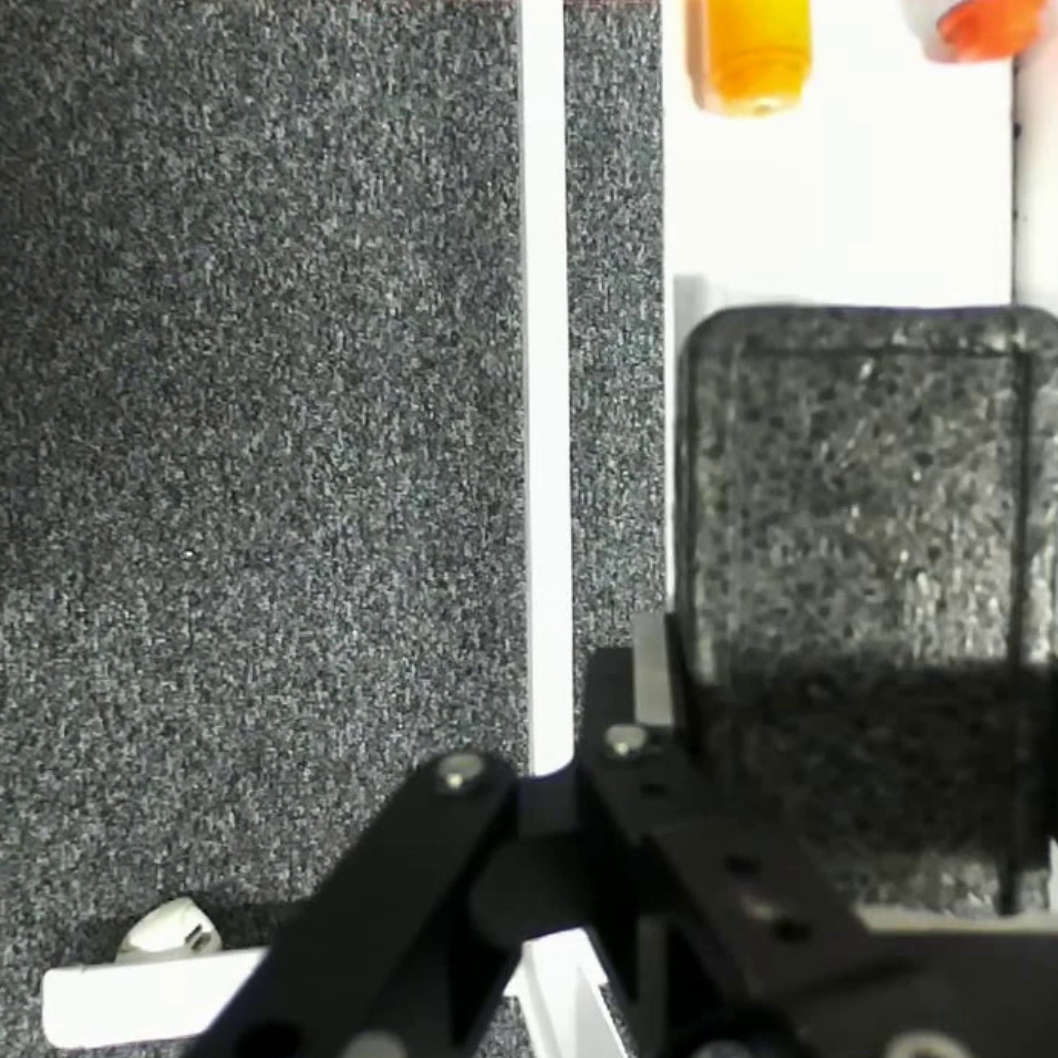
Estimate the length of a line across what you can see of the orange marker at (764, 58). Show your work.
True size ≈ 1.8 cm
Edge pixels: (695, 58), (810, 58)
Size in pixels = 810 - 695 = 115 px
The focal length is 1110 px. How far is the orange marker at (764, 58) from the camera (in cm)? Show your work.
Distance = focal length × true size / size in pixels = 1110 × 1.8 / 115 = 17.4 cm
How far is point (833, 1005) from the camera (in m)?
0.081
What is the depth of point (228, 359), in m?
0.828
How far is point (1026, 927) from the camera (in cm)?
10.0
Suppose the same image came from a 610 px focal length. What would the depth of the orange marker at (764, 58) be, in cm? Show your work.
Distance = focal length × true size / size in pixels = 610 × 1.8 / 115 = 9.5 cm
